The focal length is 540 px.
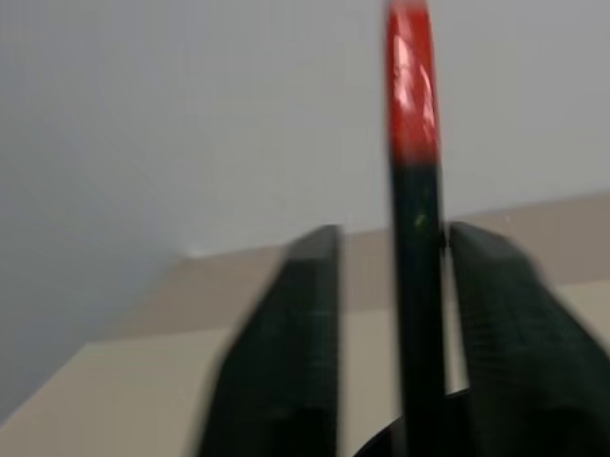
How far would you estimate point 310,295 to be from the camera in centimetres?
7.7

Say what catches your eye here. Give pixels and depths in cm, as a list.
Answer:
- red-capped marker [411, 206]: 8.9 cm

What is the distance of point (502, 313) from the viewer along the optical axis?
2.70 inches

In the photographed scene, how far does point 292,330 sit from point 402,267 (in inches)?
1.04

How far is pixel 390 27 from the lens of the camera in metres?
0.10

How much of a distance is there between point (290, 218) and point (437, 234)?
0.55 m

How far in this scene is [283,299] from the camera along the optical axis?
78 millimetres

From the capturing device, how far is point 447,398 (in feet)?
0.27

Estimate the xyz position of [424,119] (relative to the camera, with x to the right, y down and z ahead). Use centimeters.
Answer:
(2.1, -1.9, 9.1)

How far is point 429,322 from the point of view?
0.08m

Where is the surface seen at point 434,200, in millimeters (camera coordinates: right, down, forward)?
(22, -5, 89)

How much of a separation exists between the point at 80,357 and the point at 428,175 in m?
0.48

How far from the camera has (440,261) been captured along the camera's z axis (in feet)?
0.28

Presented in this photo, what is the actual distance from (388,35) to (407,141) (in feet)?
0.07

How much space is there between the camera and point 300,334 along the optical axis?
0.07 metres
